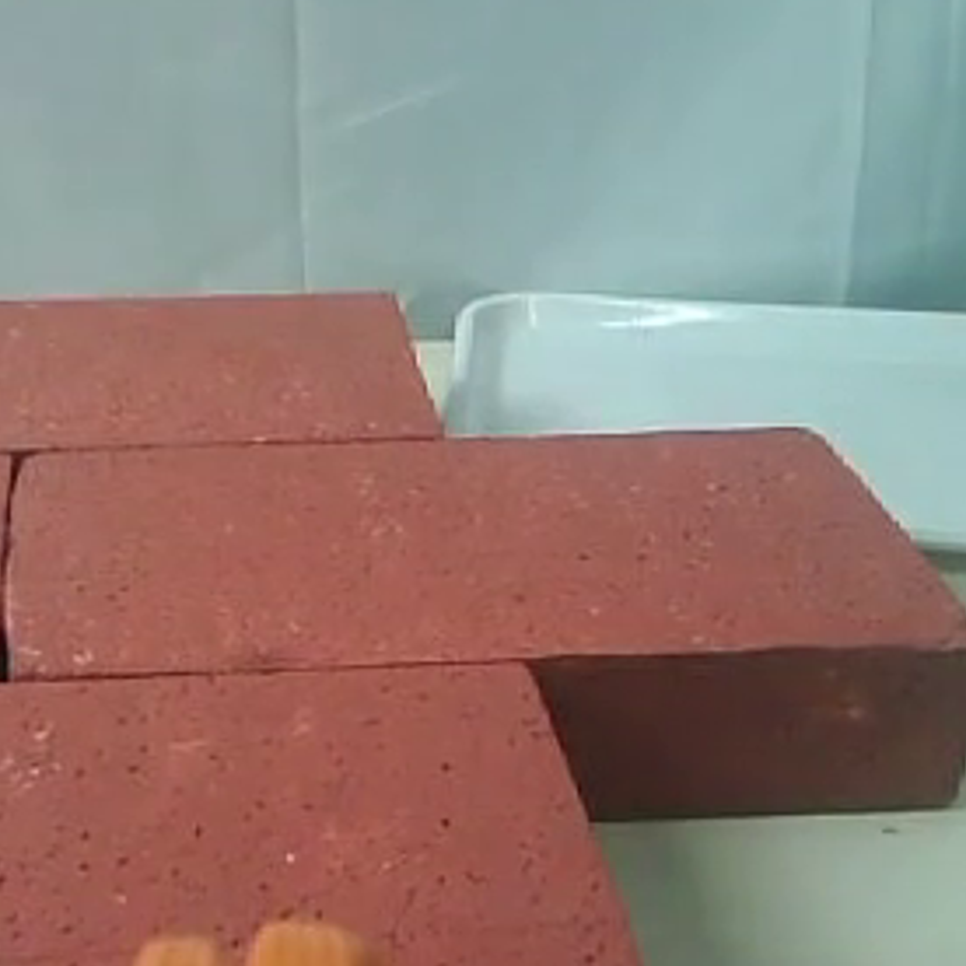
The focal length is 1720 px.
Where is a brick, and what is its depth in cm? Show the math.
Location: (743, 645)
Edge pixels: (13, 646), (964, 616)
Apparent size = √((964 − 13)² + (646 − 616)²) = 951 px
True size ≈ 23.0 cm
Distance = focal length × true size / apparent size = 1720 × 23.0 / 951 = 41.6 cm
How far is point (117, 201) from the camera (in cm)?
69.3
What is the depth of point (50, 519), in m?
0.461
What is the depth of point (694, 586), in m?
0.432
